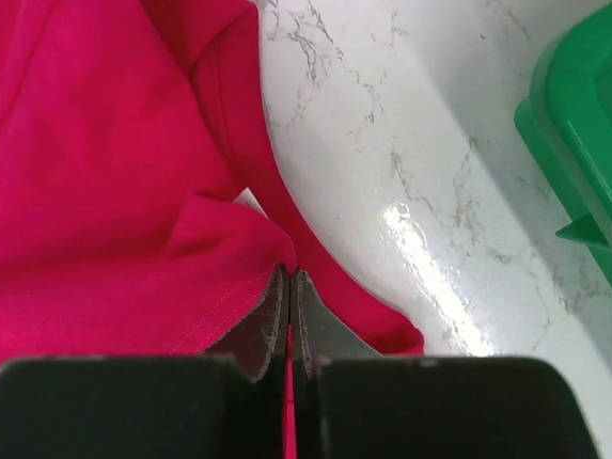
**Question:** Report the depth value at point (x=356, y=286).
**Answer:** It's about 175 mm away.

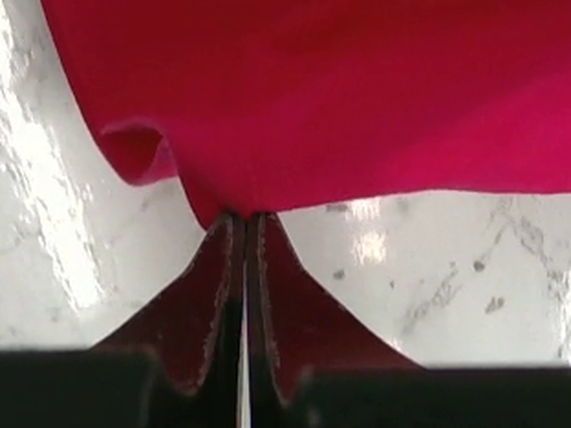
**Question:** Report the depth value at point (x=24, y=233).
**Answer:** It's about 277 mm away.

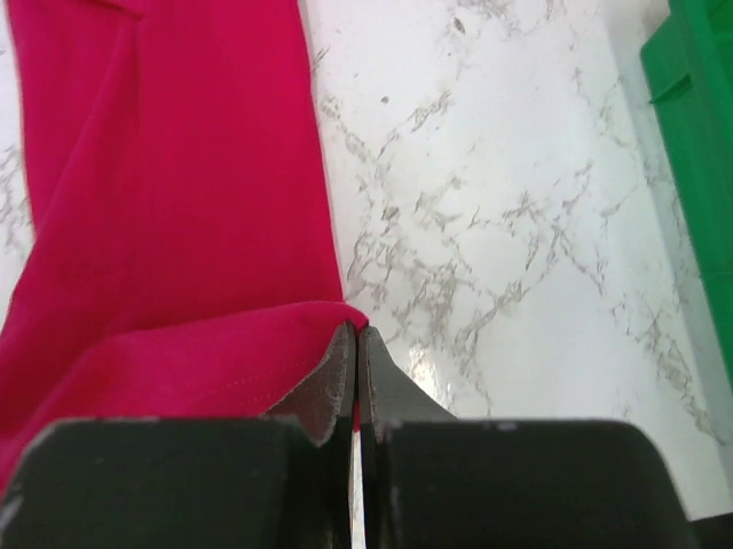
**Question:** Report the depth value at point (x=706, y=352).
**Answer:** It's about 292 mm away.

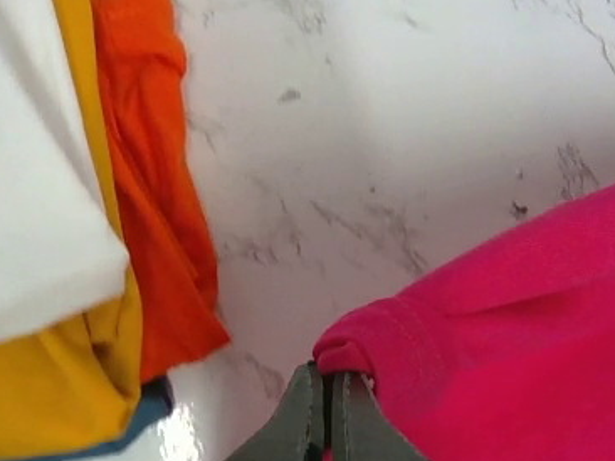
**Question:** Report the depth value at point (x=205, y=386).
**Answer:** It's about 313 mm away.

